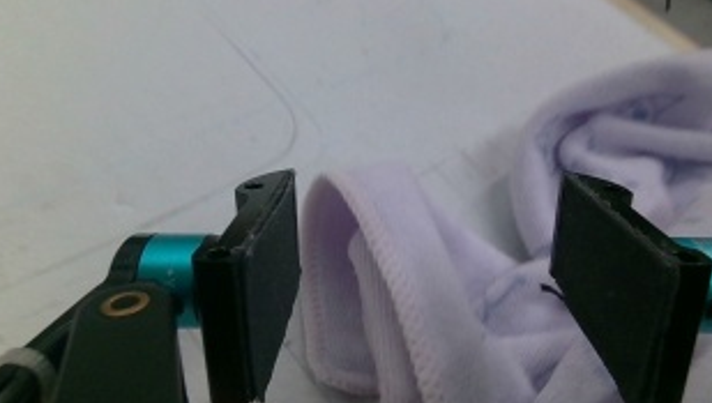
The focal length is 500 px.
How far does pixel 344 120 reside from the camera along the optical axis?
0.214 m

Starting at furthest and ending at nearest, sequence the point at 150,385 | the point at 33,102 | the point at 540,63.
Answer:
the point at 540,63
the point at 33,102
the point at 150,385

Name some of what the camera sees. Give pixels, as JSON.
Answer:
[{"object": "towel", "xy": [374, 289]}]

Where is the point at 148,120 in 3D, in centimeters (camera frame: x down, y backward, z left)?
(-2.9, -18.3, 7.5)

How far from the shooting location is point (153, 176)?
6.68 inches

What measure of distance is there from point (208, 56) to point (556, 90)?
0.634 ft

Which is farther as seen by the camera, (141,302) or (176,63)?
(176,63)

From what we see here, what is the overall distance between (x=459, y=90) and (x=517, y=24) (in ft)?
0.346

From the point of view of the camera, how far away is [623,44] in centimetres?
35.5

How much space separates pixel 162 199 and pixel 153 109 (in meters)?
0.042

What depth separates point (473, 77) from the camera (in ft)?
0.876

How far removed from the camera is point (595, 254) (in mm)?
85

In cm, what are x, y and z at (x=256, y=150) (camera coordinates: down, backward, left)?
(-1.9, -19.0, 3.7)

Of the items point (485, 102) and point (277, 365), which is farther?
point (485, 102)

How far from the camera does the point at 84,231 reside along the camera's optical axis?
151mm

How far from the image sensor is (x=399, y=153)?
0.212 meters

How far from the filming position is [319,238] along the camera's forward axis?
0.131 m
